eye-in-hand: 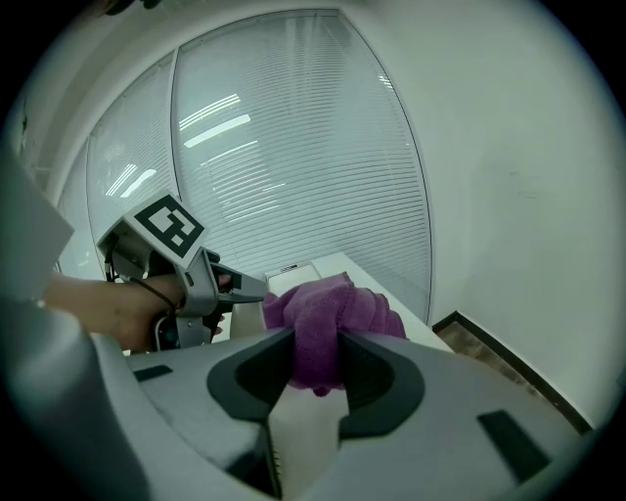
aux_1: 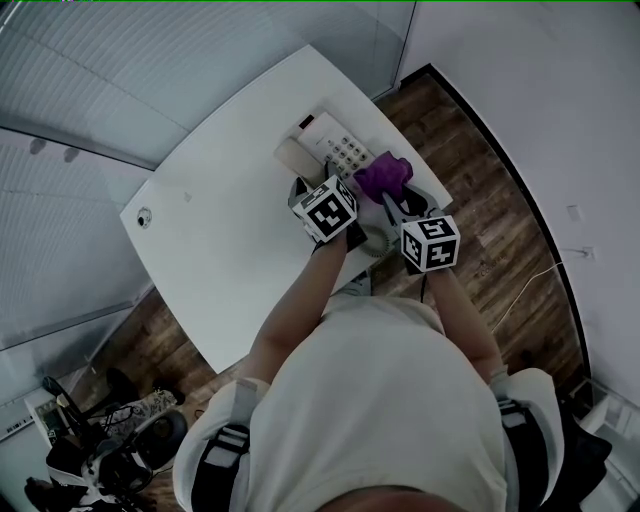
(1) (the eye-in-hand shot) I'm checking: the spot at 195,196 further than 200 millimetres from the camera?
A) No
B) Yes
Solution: B
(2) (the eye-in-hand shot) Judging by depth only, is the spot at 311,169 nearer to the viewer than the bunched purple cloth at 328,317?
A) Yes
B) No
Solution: B
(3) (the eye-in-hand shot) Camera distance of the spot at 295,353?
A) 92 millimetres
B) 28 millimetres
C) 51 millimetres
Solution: A
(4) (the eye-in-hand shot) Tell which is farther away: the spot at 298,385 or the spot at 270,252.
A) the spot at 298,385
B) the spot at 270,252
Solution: B
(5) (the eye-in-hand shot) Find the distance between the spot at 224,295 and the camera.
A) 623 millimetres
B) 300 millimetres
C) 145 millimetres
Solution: C
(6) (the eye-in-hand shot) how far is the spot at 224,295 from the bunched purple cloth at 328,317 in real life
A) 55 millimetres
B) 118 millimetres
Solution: B
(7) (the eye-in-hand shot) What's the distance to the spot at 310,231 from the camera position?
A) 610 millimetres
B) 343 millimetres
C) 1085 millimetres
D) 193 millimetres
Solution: A
